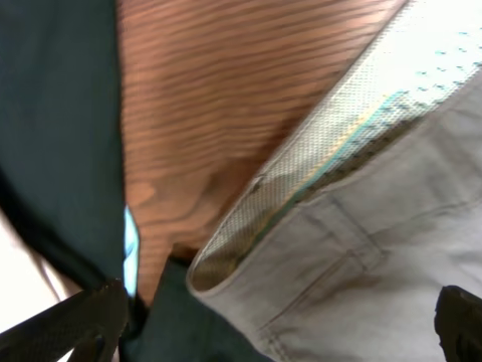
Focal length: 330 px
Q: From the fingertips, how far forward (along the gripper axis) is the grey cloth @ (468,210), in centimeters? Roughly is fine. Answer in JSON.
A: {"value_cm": 7}
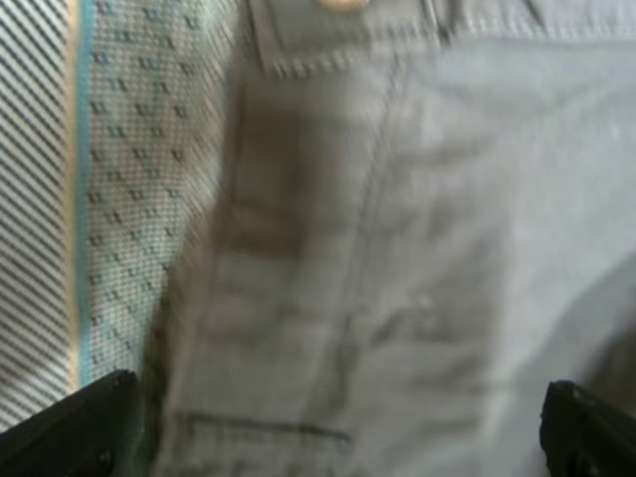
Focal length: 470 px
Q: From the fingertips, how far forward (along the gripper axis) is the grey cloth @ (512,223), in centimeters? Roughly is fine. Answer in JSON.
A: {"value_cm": 5}
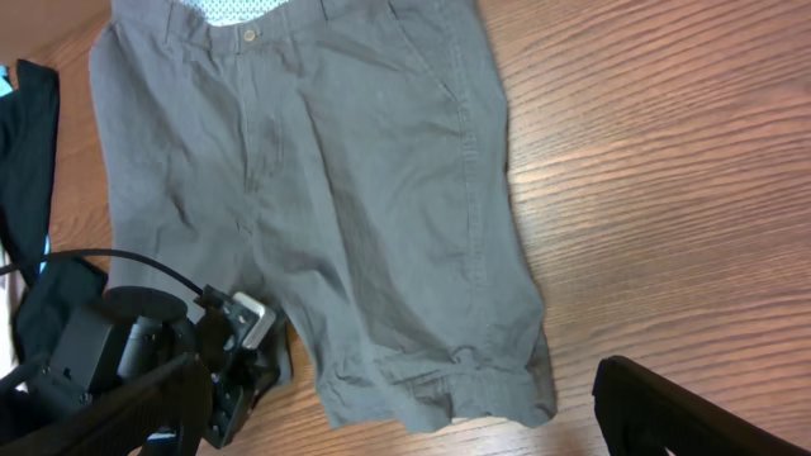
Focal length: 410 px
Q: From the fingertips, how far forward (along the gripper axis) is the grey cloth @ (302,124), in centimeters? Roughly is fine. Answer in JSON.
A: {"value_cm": 40}
